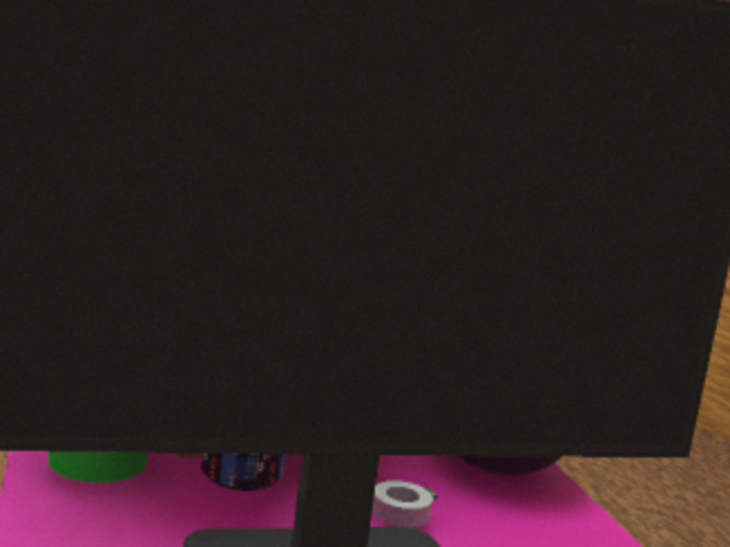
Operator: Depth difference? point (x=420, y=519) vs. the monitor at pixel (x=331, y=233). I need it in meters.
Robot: 0.202m
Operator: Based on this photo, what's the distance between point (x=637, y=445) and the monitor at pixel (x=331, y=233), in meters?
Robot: 0.316m
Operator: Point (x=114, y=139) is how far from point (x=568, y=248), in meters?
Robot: 0.341m
